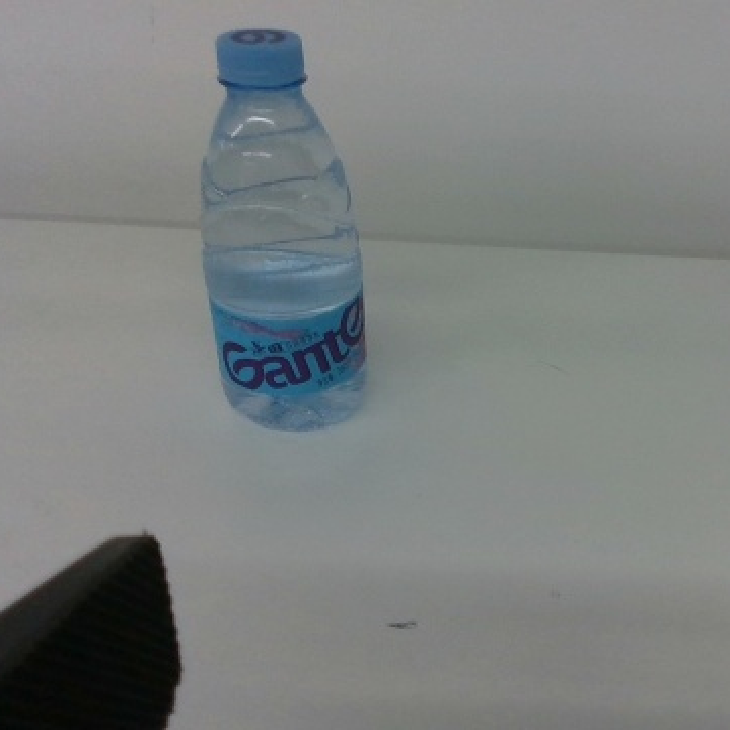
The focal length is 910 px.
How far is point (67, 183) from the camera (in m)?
0.630
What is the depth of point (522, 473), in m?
0.398
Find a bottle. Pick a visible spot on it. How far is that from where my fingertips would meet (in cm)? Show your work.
Where the fingertips would meet: at (534, 616), depth ≈ 11.9 cm
Bottle: at (278, 232), depth ≈ 36.7 cm
Forward = object depth − fingertip depth = 36.7 − 11.9 = 24.8 cm
Right of the fingertips ≈ -8.7 cm
Down from the fingertips ≈ -8.7 cm
Distance = √(forward² + right² + down²) = √(24.8² + (-8.7)² + (-8.7)²) = 27.7 cm
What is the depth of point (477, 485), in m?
0.390
